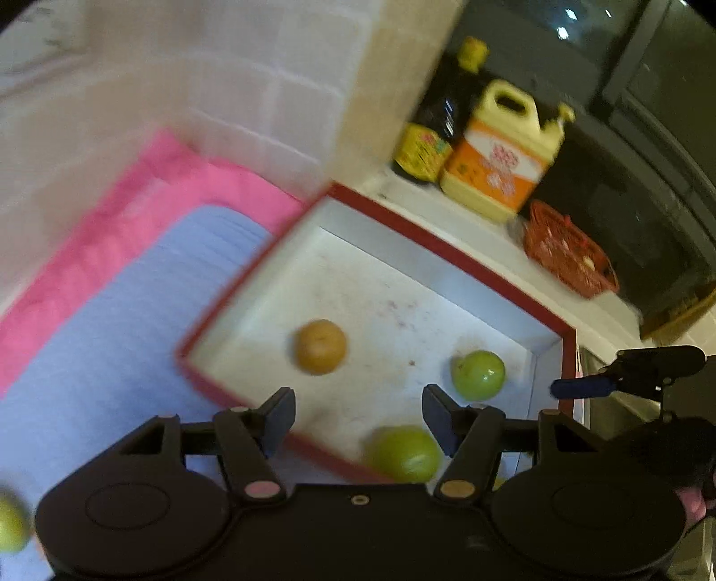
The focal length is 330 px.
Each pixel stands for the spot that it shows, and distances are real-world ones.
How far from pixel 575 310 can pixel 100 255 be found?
71.2 centimetres

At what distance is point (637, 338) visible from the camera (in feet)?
1.715

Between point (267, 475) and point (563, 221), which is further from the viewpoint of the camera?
point (563, 221)

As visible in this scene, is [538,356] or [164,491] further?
[538,356]

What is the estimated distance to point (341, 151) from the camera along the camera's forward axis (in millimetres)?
320

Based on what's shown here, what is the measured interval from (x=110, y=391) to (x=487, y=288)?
0.360 metres

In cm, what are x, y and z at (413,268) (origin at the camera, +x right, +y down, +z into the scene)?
(5.8, -4.6, 34.8)

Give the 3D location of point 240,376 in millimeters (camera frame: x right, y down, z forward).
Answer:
(-95, 52, 255)

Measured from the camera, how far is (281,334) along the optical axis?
0.286 meters

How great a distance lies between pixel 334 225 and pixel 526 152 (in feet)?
1.093

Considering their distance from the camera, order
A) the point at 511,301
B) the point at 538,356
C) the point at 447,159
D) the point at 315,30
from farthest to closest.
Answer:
1. the point at 447,159
2. the point at 538,356
3. the point at 511,301
4. the point at 315,30

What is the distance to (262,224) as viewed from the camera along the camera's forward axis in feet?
1.059

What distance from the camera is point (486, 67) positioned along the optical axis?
0.390 meters

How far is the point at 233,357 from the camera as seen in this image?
0.859ft

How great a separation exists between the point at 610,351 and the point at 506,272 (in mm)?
273

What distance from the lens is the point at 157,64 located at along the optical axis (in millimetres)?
220

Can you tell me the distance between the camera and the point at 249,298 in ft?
0.877

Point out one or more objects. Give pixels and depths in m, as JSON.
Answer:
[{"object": "orange-brown fruit", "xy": [321, 346], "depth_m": 0.252}, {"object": "red-rimmed white box", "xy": [447, 250], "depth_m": 0.314}]
